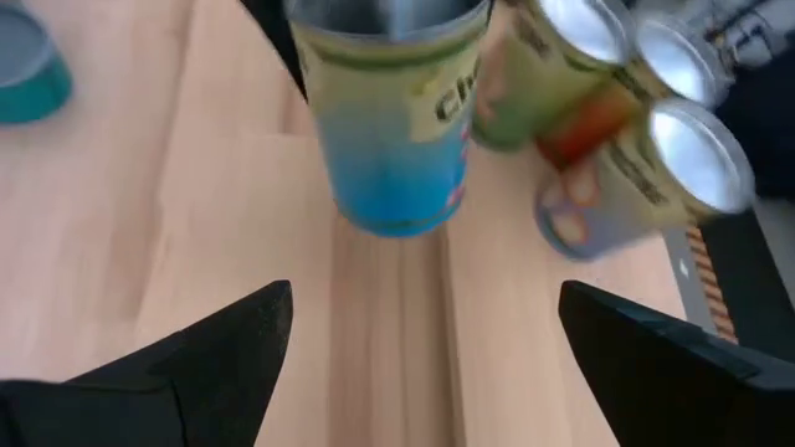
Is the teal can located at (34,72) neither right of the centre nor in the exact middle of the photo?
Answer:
Yes
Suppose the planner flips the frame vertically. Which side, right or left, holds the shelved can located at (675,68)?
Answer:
Right
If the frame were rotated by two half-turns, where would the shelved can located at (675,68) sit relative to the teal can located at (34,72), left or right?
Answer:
Right
